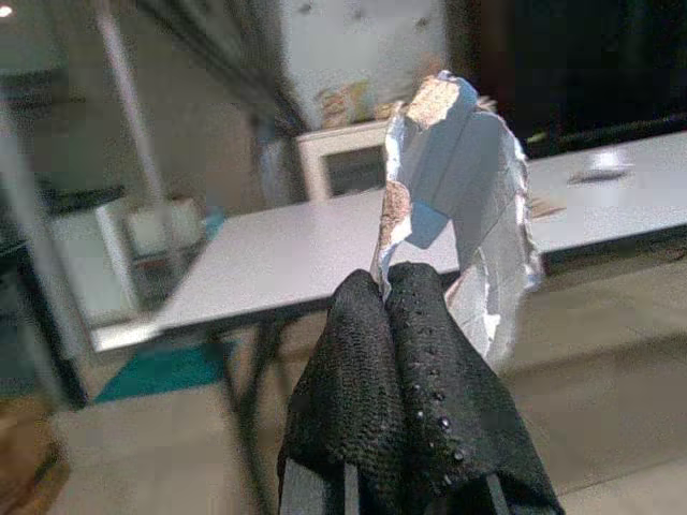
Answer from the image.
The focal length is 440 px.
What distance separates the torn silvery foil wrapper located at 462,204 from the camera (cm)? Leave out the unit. 14
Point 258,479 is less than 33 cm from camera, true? no
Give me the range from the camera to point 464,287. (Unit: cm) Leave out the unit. 13
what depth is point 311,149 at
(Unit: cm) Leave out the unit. 144
